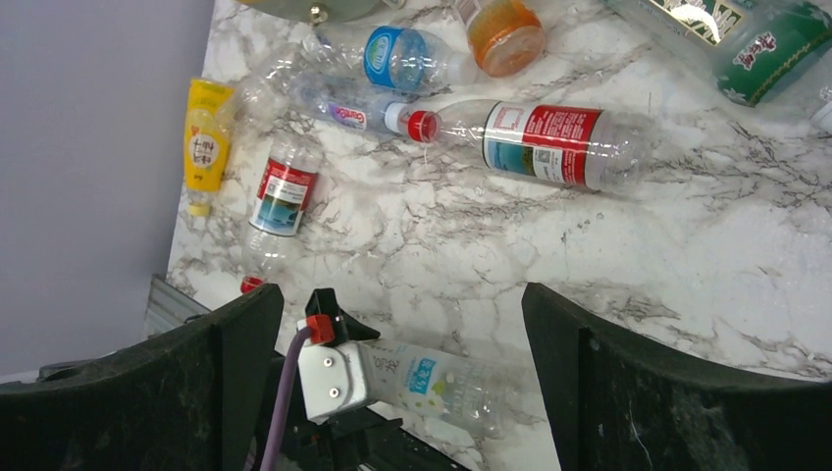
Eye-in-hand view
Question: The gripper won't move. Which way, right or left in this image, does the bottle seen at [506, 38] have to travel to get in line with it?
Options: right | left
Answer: left

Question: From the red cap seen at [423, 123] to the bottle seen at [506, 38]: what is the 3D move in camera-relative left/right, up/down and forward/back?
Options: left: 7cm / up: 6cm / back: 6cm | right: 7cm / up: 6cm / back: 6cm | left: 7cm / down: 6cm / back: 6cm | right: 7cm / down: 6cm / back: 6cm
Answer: right: 7cm / up: 6cm / back: 6cm

